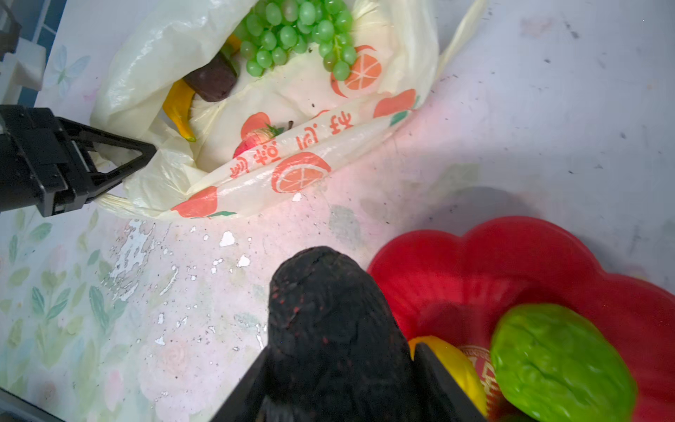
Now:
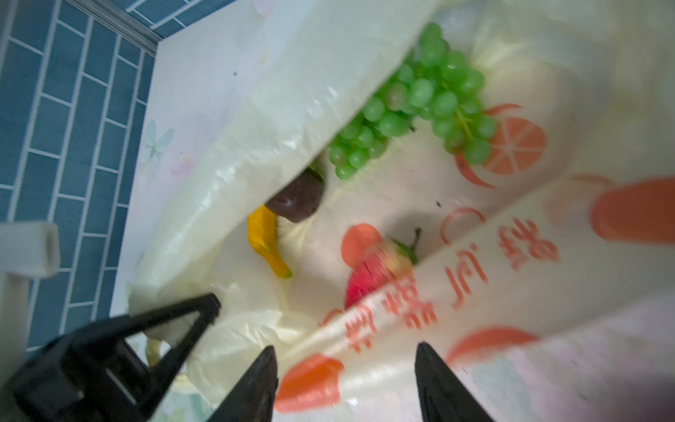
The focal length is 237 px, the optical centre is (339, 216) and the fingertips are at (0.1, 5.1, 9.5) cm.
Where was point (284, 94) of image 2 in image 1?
out of view
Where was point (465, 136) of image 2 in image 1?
[336, 58]
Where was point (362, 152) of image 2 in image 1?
[267, 53]
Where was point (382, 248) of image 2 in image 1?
[264, 129]
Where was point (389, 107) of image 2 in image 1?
[285, 16]
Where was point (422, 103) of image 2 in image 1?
[308, 22]
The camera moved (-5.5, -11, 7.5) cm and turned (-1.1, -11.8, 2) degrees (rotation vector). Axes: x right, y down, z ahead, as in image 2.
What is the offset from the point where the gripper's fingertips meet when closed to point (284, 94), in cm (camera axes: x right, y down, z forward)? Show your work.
Match in image 1: out of view, so can't triangulate
Estimated depth ≈ 13.6 cm
Right of the camera ≈ -3.2 cm
Down from the camera ≈ -6.6 cm
From the fingertips = (right, down, depth) − fingertips = (-3.2, -6.6, 13.6) − (0.1, 5.1, 9.5) = (-3.3, -11.7, 4.1) cm
Would closing now pinch that exact spot? no
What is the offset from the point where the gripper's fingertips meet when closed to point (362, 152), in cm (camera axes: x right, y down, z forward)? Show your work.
Match in image 1: (267, 53)
Lens distortion: small, but non-square pixels can throw off triangulation
Estimated depth ≈ 21.7 cm
Right of the camera ≈ 2.1 cm
Down from the camera ≈ -5.5 cm
From the fingertips = (right, down, depth) − fingertips = (2.1, -5.5, 21.7) − (0.1, 5.1, 9.5) = (2.0, -10.6, 12.2) cm
Would closing now pinch that exact spot? no
